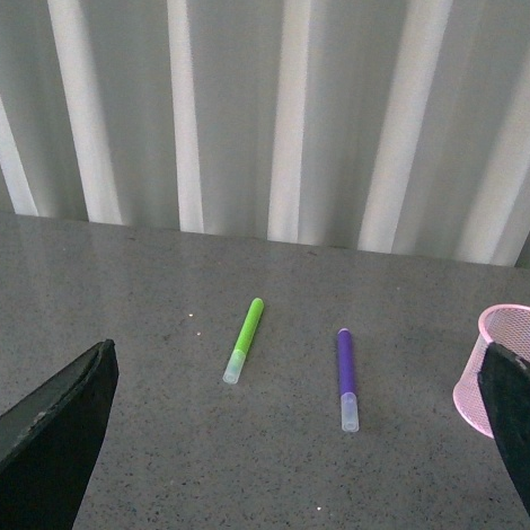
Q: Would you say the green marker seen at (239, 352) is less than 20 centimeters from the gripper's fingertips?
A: no
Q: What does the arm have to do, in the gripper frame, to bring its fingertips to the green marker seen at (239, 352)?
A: left: 2.4 centimeters; down: 25.1 centimeters; forward: 29.3 centimeters
